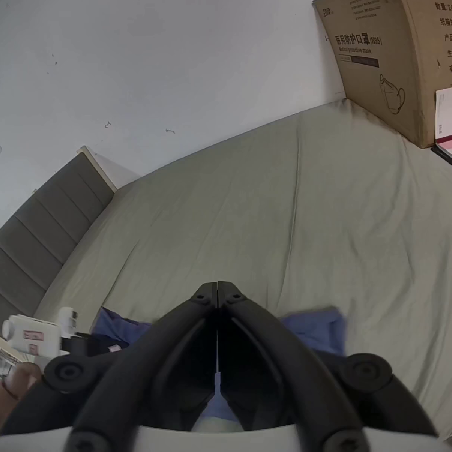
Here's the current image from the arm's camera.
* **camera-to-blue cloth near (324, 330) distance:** 23.7 centimetres.
